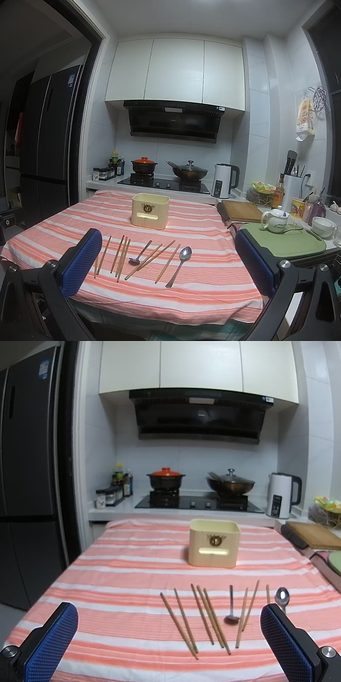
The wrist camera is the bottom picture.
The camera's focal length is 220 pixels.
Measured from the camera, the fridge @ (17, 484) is 1088 millimeters away.
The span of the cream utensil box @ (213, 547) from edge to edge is 161 millimeters.
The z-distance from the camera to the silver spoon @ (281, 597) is 515 millimeters.
